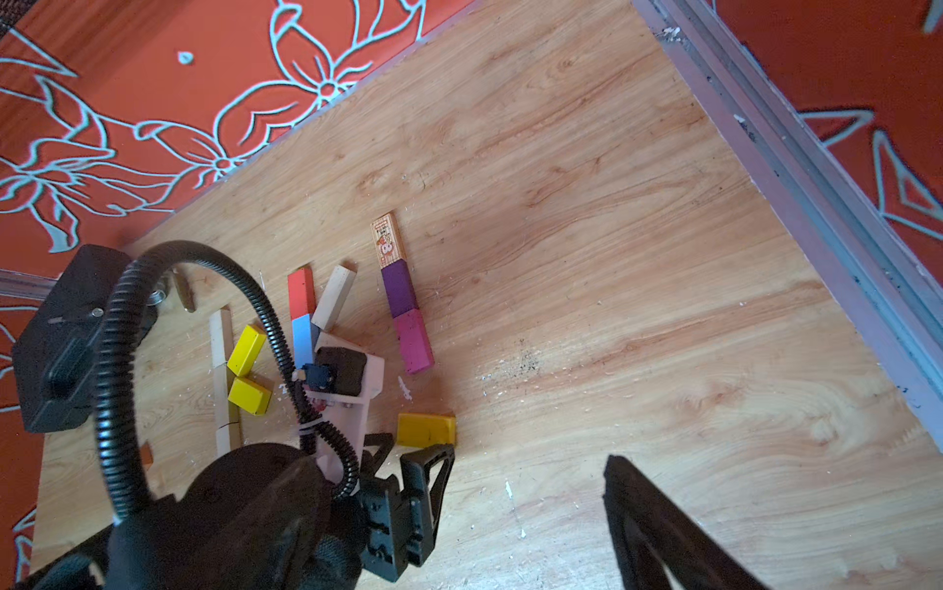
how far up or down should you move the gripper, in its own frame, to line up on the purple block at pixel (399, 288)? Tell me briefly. Go 8 centimeters down.
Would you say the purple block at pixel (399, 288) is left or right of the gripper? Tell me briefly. Should be left.
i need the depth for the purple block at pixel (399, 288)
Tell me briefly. Maybe 38 centimeters.
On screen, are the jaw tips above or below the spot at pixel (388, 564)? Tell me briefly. In the image, the jaw tips are above the spot at pixel (388, 564).
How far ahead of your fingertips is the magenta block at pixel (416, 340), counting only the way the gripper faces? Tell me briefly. 23 centimeters forward.
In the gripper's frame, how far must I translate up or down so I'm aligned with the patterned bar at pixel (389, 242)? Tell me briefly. You'd move 4 centimeters down.
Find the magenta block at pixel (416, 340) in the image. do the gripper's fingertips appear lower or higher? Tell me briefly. The gripper's fingertips are lower in the image.
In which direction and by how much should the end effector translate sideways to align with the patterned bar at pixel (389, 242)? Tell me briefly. My estimate is 9 centimeters to the left.
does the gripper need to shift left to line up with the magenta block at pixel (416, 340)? yes
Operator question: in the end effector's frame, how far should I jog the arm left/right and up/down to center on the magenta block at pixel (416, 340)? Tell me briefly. You'd move 5 centimeters to the left and 12 centimeters down.
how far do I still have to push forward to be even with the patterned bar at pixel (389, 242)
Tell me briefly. That'd be 32 centimeters.
